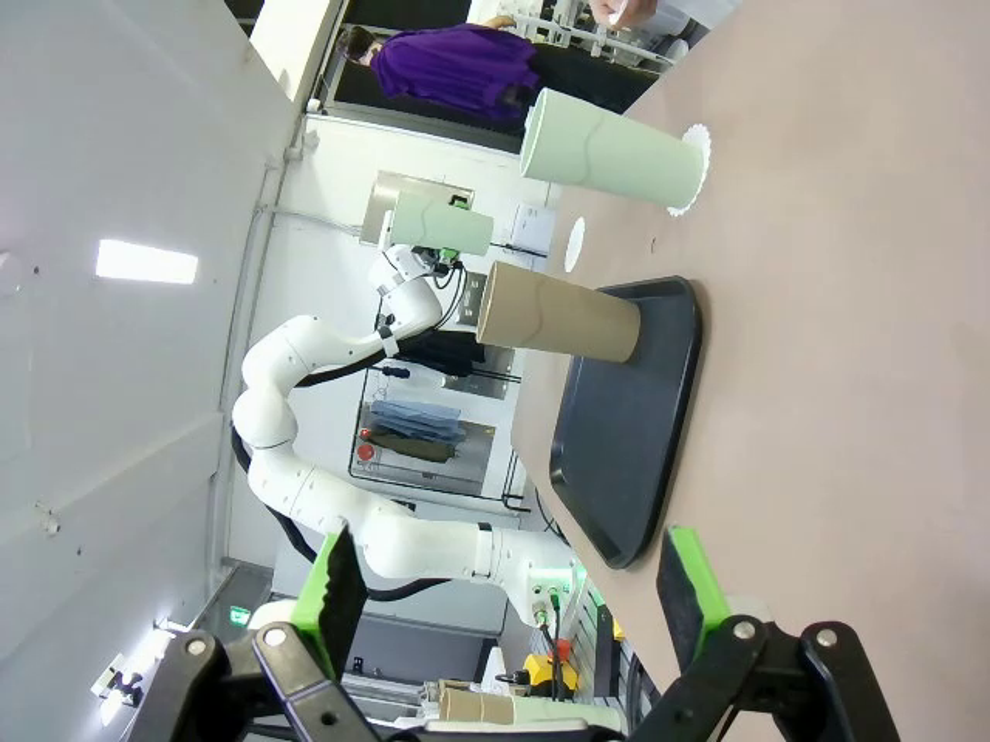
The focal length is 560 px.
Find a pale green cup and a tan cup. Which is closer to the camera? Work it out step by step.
Pale green cup: pixel (582, 146), depth ≈ 44.6 cm
Tan cup: pixel (531, 309), depth ≈ 53.1 cm
Depths: 44.6 < 53.1
Closer: pale green cup
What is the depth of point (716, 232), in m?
0.430
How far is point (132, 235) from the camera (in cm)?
218.7
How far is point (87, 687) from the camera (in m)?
2.071
